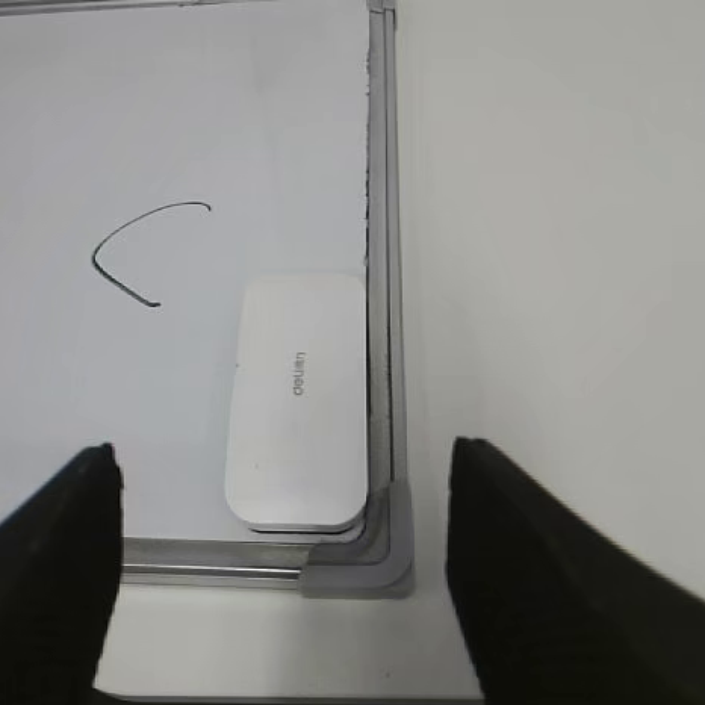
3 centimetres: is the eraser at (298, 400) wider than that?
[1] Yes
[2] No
[1]
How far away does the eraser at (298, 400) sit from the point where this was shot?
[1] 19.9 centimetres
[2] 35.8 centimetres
[2]
